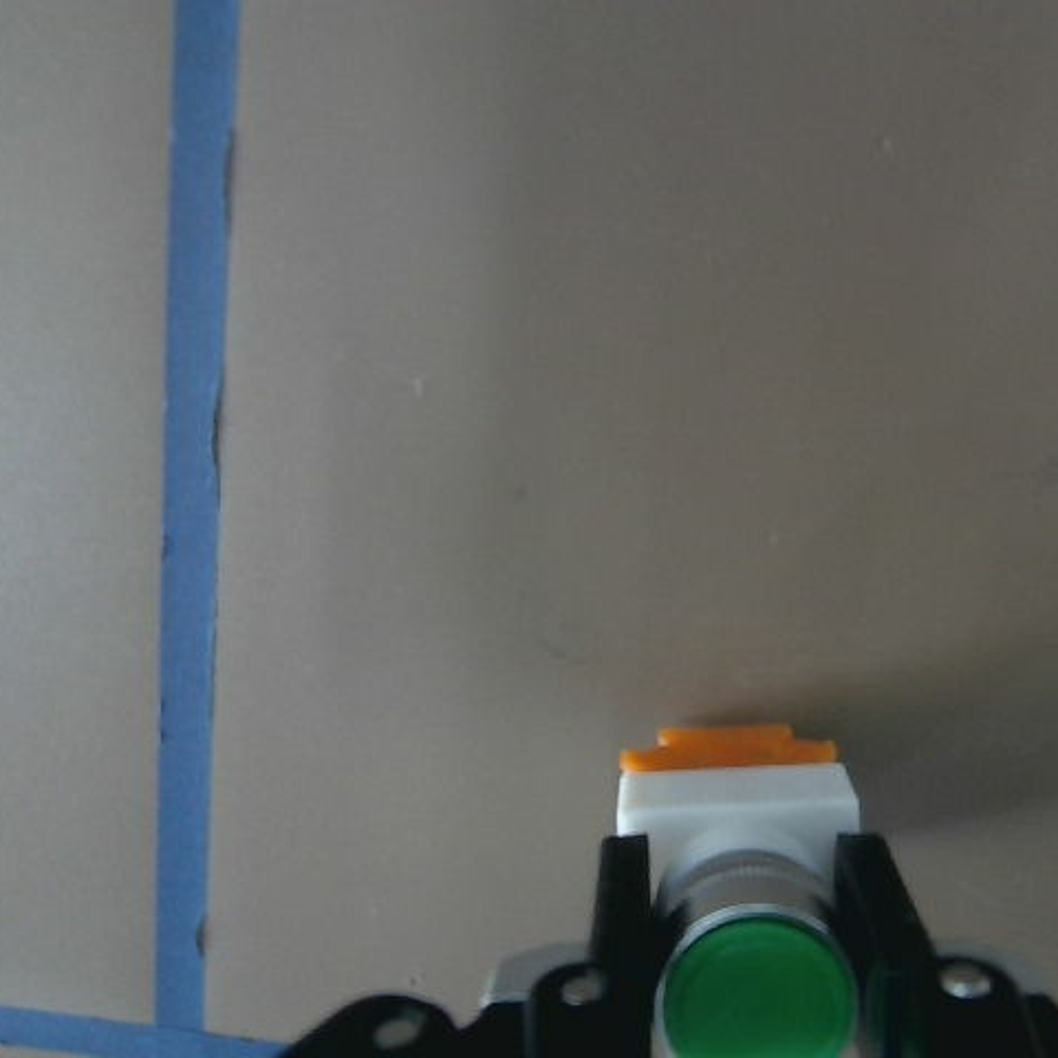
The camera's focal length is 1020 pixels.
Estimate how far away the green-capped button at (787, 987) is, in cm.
12.9
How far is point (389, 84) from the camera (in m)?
0.159
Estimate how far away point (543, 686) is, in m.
0.186
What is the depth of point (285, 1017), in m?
0.206
